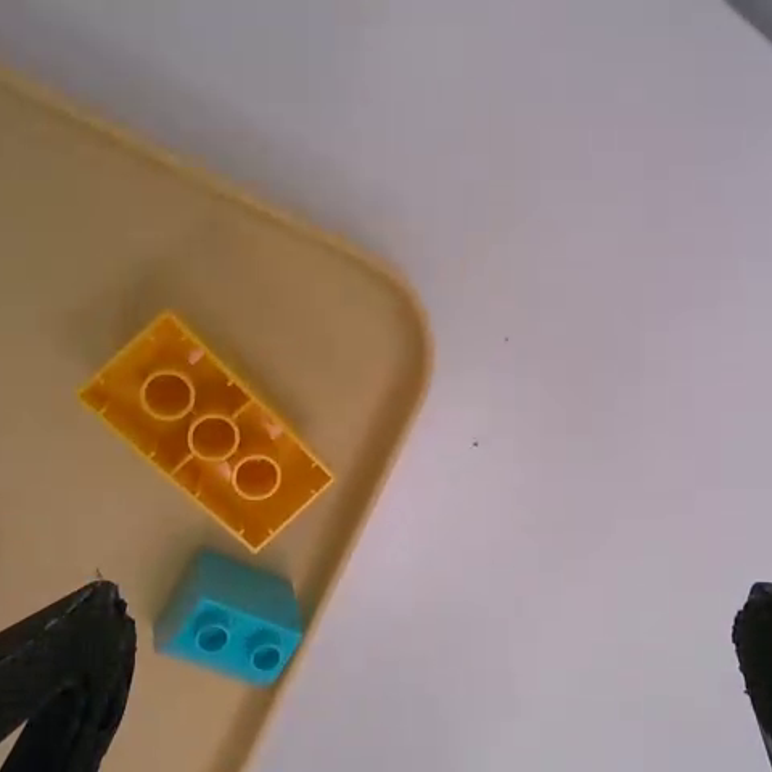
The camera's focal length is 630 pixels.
Measured across, the teal block located at <232, 615> comes to 42 millimetres.
From the look of it, the teal block located at <232, 615> is 175 millimetres from the camera.
